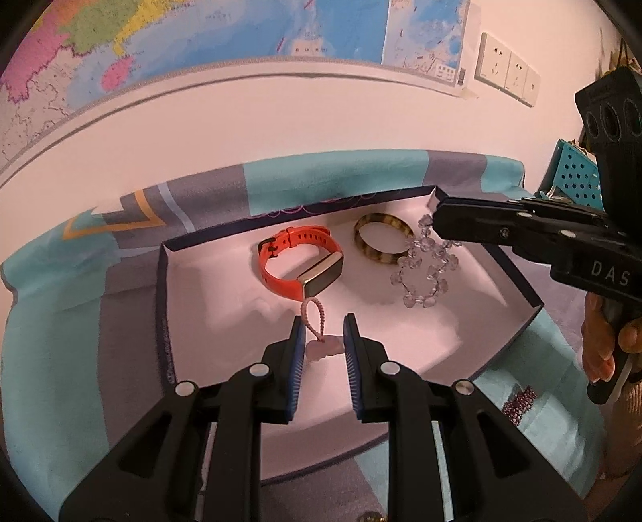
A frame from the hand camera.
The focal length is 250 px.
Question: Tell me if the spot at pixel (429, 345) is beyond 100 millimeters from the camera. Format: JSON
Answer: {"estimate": true}

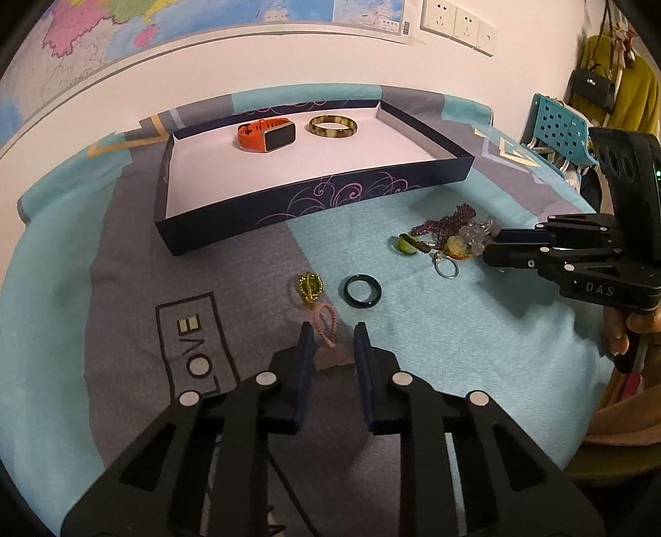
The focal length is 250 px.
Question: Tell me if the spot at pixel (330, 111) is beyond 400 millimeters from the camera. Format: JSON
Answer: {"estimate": false}

